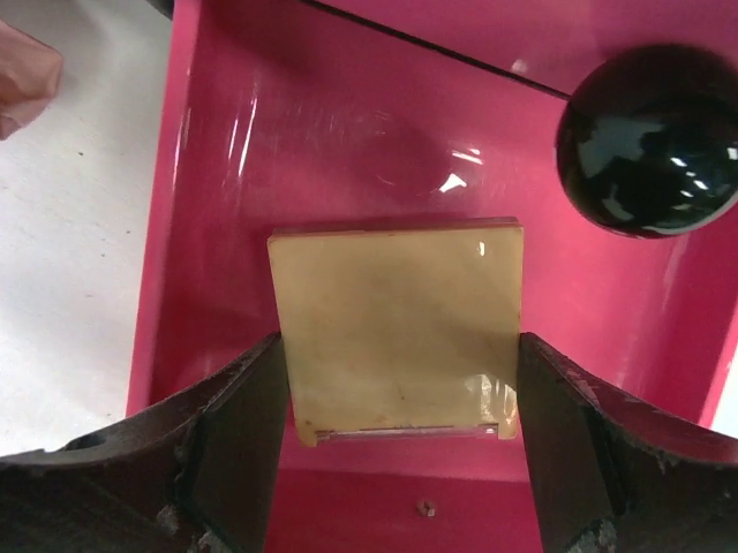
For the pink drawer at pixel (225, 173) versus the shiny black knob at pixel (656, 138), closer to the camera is the shiny black knob.
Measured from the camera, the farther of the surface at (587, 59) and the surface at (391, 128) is the surface at (391, 128).
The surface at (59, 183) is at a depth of 14.8 centimetres.
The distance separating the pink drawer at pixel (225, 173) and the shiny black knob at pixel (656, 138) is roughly 11.7 centimetres.
